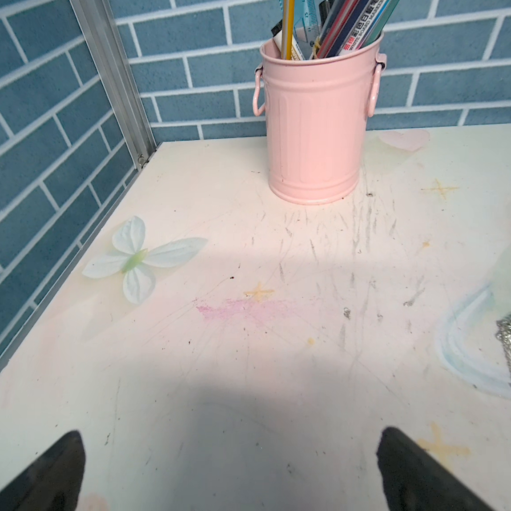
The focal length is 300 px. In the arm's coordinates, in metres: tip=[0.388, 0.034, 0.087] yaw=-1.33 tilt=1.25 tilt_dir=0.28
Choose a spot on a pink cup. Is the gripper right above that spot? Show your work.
Pink cup: at (322, 94)
Spot straight below the gripper: (252, 488)
Error right in the image: about 0.072 m
Error up in the image: about 0.209 m
Image right, in the arm's axes = (cos(yaw), sin(yaw)) = (cos(-1.33), sin(-1.33)) = (0.238, -0.971)
Image up, in the arm's axes = (-sin(yaw), cos(yaw)) = (0.971, 0.238)
Move = error right * image right + error up * image up = 0.072 * (0.238, -0.971) + 0.209 * (0.971, 0.238) = (0.220, -0.020) m
Goal = tip + move = (0.388, 0.034) + (0.220, -0.020) = (0.608, 0.014) m
Length of the move = sqrt(0.220^2 + (-0.020)^2) = 0.221 m
Lined up (within 0.02 m)? 0.221 >= 0.02, so no
